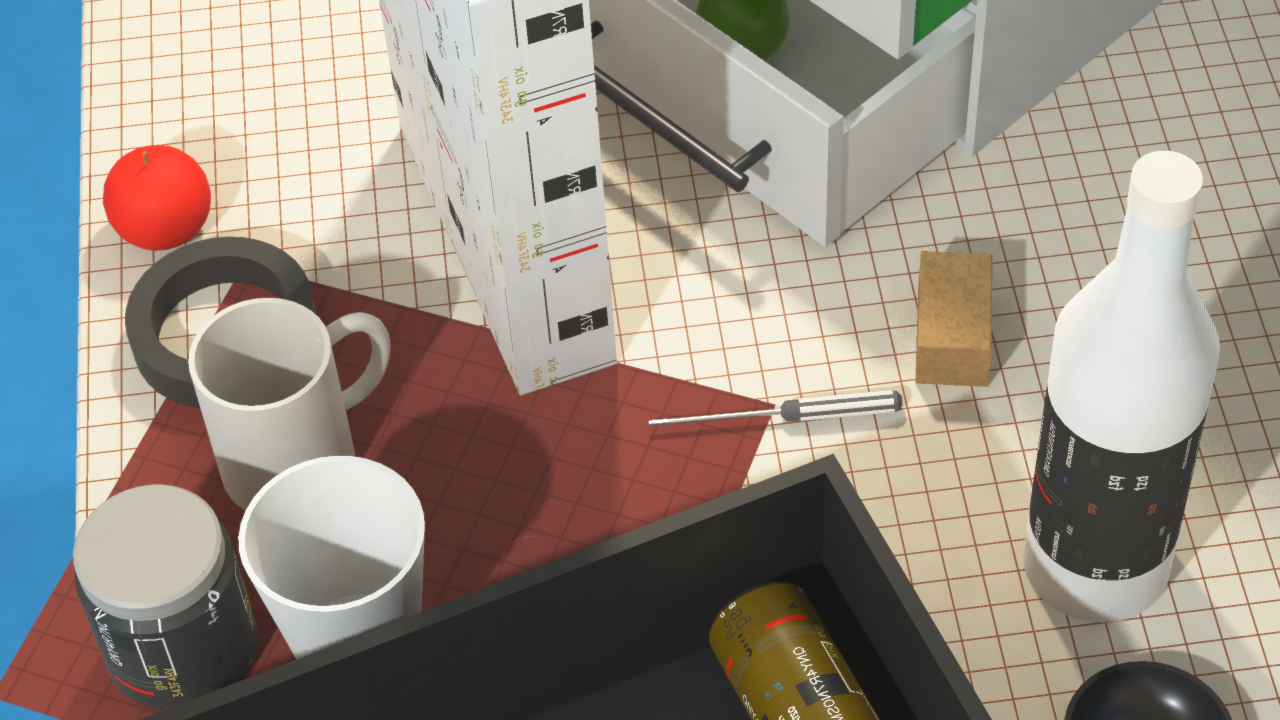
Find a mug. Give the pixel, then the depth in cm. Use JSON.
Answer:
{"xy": [272, 370], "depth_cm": 138.7}

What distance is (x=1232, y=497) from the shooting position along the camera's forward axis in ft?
4.465

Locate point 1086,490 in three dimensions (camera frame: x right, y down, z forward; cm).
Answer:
(21.4, 6.3, 123.2)

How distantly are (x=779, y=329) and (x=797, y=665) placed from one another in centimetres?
27.8

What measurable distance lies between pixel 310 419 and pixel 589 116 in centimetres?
21.5

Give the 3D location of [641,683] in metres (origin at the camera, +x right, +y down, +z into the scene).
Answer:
(0.001, 0.164, 1.303)

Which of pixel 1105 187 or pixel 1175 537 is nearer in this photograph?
pixel 1175 537

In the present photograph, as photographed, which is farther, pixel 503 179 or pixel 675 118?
pixel 675 118

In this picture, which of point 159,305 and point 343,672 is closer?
point 343,672

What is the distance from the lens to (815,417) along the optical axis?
1.395 metres

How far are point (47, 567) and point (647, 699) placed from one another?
1063 mm

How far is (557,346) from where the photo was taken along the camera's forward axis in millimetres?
1398

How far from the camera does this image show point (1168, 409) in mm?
1174

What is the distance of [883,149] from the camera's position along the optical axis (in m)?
1.452

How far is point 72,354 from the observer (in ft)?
7.770

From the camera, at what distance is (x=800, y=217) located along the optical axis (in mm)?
1466

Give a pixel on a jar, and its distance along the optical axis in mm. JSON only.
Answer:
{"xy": [164, 596], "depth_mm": 1231}

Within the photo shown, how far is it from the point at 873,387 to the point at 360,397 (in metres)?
0.281

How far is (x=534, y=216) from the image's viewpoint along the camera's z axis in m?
1.310
